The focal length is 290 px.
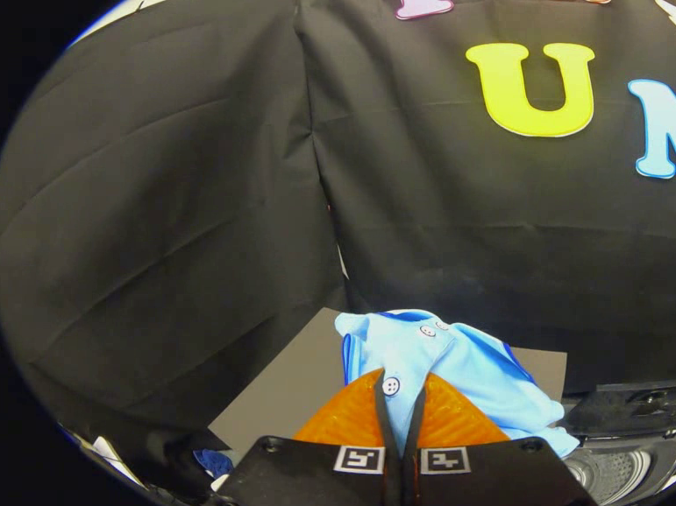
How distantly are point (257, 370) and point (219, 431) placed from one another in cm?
64.9

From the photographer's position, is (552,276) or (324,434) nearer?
(324,434)

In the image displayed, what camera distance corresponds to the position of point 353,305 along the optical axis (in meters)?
1.076

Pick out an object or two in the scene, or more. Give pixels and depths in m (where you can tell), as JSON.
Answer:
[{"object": "grey board", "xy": [295, 385], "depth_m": 0.350}, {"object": "black cloth wall", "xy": [173, 193], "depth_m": 0.646}, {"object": "washing machine", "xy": [633, 446]}, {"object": "light blue buttoned shirt", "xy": [444, 359]}]

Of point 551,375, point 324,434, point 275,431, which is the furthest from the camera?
point 275,431

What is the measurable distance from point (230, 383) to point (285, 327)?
319 millimetres

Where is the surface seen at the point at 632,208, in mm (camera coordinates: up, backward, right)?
(140, -423, 720)

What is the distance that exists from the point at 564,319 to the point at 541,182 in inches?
20.29

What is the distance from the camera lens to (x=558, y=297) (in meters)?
0.672

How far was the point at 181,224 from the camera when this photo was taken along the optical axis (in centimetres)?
68.4

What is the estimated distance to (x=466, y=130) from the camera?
2.056 ft

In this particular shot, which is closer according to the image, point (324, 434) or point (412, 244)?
point (324, 434)

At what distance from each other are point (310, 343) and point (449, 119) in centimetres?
68.1

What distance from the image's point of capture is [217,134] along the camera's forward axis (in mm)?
665

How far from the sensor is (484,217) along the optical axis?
719mm

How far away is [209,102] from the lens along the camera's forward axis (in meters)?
0.620

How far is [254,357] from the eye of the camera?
0.892m

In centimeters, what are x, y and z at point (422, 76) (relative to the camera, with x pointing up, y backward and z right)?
(53.9, -59.8, 18.5)
